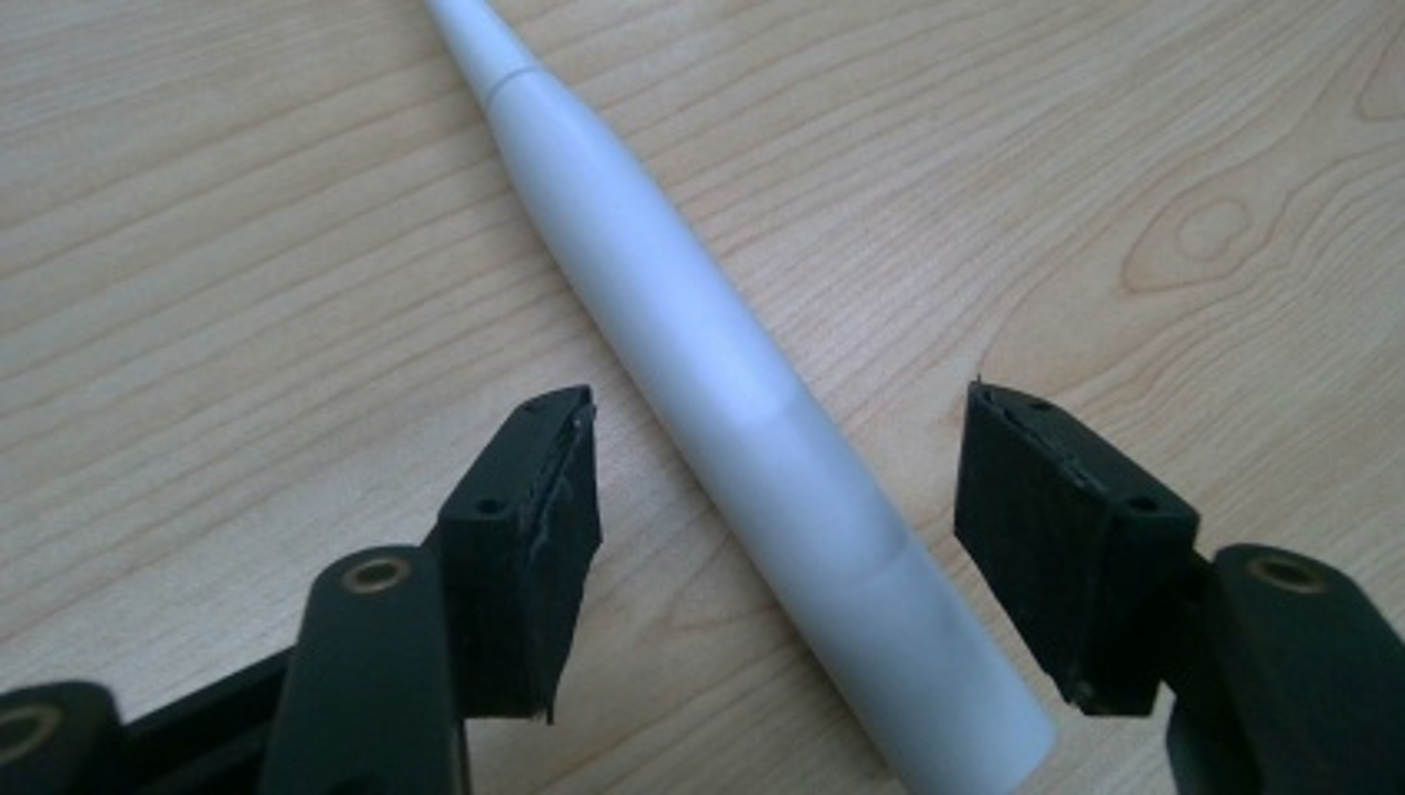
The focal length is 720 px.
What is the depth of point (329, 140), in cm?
15.1
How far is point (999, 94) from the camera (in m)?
0.18
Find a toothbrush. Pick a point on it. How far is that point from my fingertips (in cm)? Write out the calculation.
Where the fingertips would meet: pixel (764, 445), depth ≈ 11.4 cm
Toothbrush: pixel (942, 703), depth ≈ 9.3 cm
Forward = object depth - fingertip depth = 9.3 - 11.4 = -2.1 cm
Right of the fingertips ≈ 2.2 cm
Down from the fingertips ≈ 3.2 cm
Total distance = sqrt(forward^2 + right^2 + down^2) = sqrt((-2.1)^2 + 2.2^2 + 3.2^2) = 4.4 cm
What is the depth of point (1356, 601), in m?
0.06
